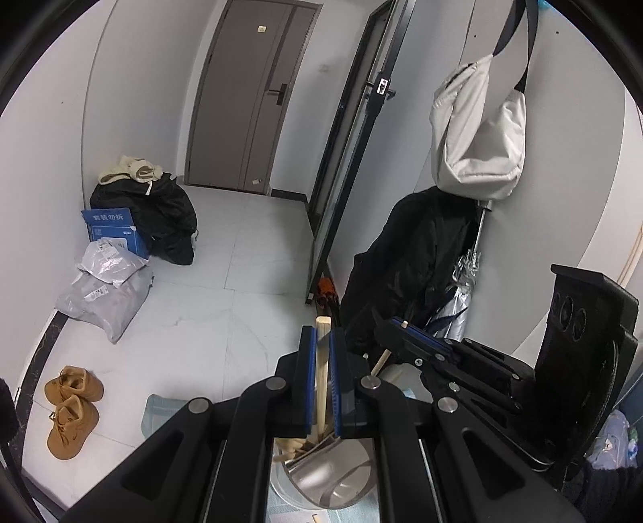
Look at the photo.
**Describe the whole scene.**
The view looks down a hallway with pale tiles and white walls towards a closed grey-brown door, with another door standing open on the right. Brown shoes, plastic packages, a blue box and a black bag sit along the left wall, while a pale bag and something black hang on the right. In the foreground, a black gripper with blue strips is around an upright wooden stick above a metal container.

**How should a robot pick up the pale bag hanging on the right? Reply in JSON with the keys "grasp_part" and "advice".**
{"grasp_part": "strap", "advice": "Grip the dark strap firmly, lift it gently off whatever it hangs from, and let the soft body hang freely below."}

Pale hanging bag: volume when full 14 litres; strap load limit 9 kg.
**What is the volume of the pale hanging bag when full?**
The pale hanging bag holds 14 litres when full.

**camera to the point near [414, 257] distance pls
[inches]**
Roughly 16.7 in

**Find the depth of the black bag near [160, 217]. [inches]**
Roughly 36.7 in

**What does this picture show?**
A black gripper is held over a shiny metal container with wooden sticks in it, in a white-walled hallway with bags and shoes along the sides.

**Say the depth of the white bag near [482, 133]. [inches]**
Roughly 13.6 in

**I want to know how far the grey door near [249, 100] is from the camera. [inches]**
Roughly 68.5 in

